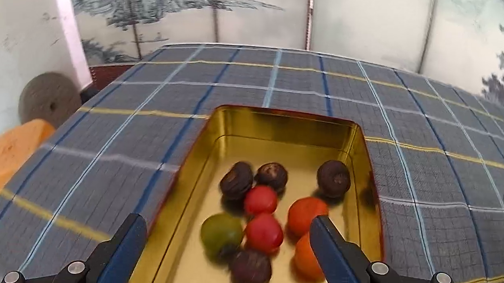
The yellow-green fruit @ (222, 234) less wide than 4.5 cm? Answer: Yes.
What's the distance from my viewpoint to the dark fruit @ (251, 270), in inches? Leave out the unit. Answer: 6.6
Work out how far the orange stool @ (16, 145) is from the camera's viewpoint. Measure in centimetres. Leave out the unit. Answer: 61.3
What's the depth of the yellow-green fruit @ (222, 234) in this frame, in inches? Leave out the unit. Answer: 7.4
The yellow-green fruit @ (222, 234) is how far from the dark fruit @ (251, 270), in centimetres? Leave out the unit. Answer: 3.8
